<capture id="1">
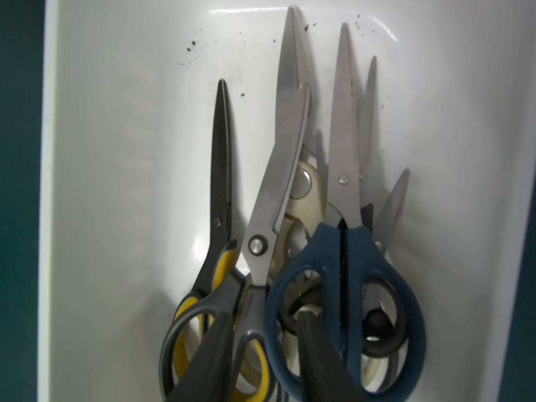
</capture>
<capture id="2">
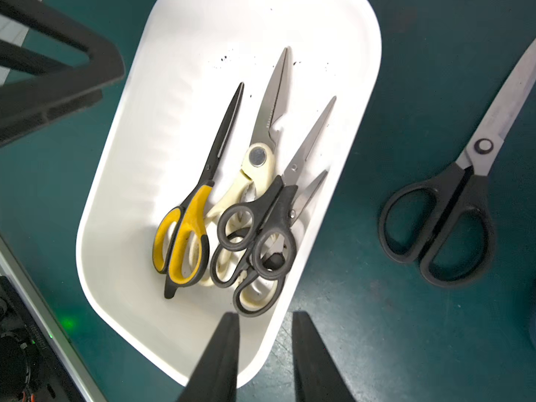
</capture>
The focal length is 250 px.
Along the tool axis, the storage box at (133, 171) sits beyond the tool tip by 12.7 cm.
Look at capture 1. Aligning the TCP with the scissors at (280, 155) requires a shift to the right.
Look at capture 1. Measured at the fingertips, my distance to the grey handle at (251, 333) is 2.7 cm.
